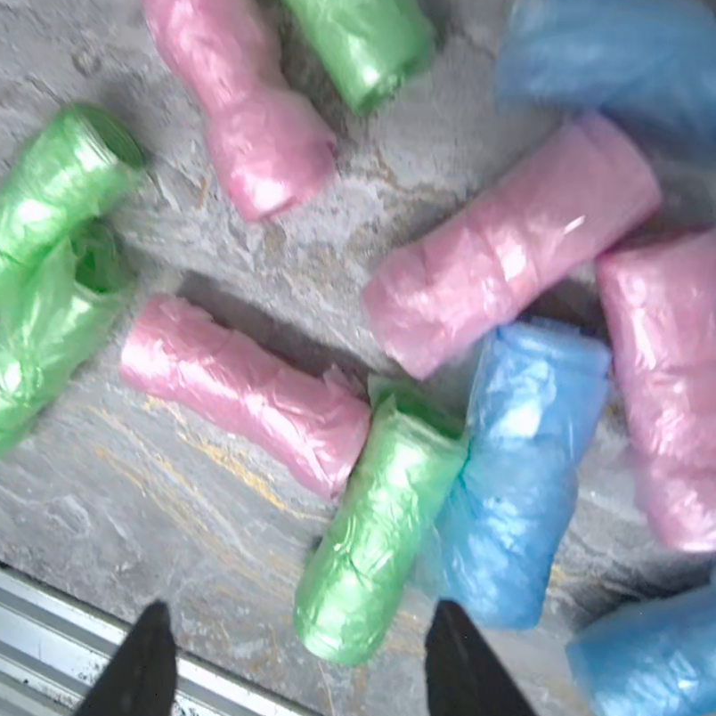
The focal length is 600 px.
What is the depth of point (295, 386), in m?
0.234
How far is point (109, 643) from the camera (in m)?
0.307
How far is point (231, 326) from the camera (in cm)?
26.5
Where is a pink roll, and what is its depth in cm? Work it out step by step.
Location: (269, 136)
Endpoints: (189, 87), (277, 41)
Span in pixels = √((277 - 189)² + (87 - 41)²) = 99 px
Physical span ≈ 3.7 cm
Distance from the camera = focal length × physical span / span in pixels = 600 × 3.7 / 99 = 22.4 cm
